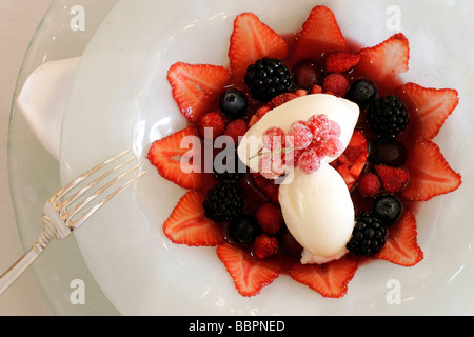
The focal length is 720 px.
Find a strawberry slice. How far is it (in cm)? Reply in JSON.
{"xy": [327, 276], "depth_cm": 35.8}
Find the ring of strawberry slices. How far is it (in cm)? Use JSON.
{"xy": [349, 164], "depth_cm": 37.5}
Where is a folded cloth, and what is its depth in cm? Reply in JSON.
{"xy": [47, 100], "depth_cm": 37.2}
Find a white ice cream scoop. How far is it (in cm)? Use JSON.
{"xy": [295, 114], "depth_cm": 35.3}
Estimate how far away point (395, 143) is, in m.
0.376
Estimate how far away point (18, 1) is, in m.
0.406
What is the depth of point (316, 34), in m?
0.371
